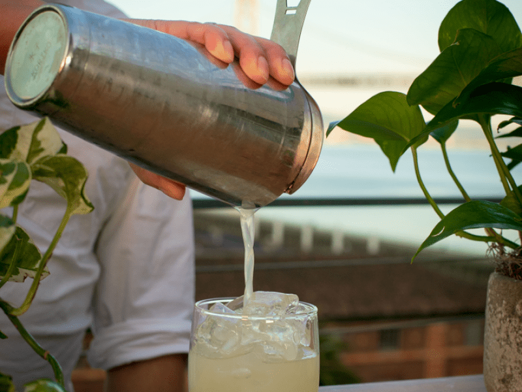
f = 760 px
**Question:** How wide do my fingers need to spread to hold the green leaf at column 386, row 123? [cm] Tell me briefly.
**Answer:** 5.8 cm, roughly.

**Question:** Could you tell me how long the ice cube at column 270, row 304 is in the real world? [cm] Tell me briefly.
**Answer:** About 3.7 cm.

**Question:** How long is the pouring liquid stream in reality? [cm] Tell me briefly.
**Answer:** Probably 6.5 cm.

